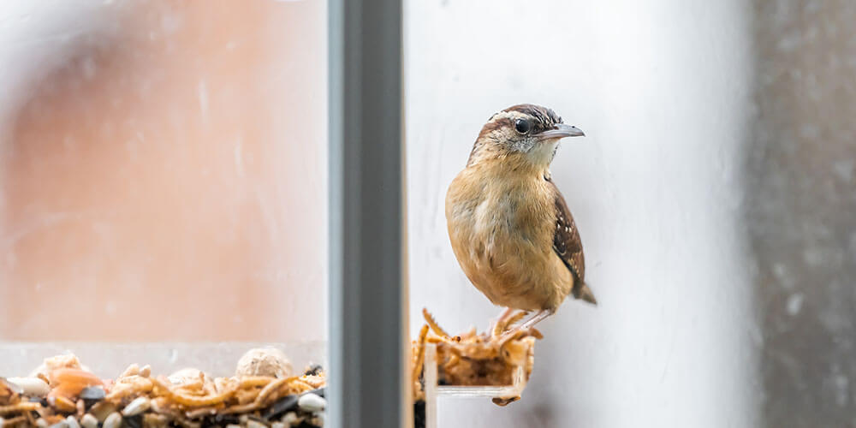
Wider than 9.7 centimetres? I mean the bird @ [517, 216]. Reply YES or NO.
NO.
depth of the dried mealworm @ [191, 399]
[centimetres] Round it. Spell it out.
Thirty-four centimetres.
Compute the depth of the bird @ [517, 216] in camera coordinates. [centimetres] Round it. Spell it out.
Thirty-nine centimetres.
